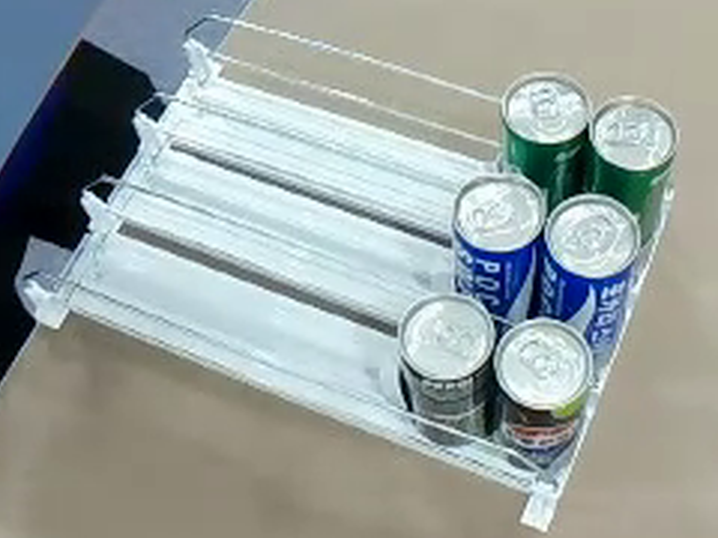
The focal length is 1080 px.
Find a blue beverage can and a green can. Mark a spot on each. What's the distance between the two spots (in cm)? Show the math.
Blue beverage can: at (498, 207), depth ≈ 58.5 cm
Green can: at (545, 109), depth ≈ 61.3 cm
Gap in the image plane ≈ 6.8 cm
Depth gap = 61.3 − 58.5 = 2.8 cm
Straight-line distance = √(gap in the image plane² + depth gap²) = √(6.8² + 2.8²) = 7.4 cm
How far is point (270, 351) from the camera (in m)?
0.708
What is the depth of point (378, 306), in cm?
71.4
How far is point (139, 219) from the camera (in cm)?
76.0
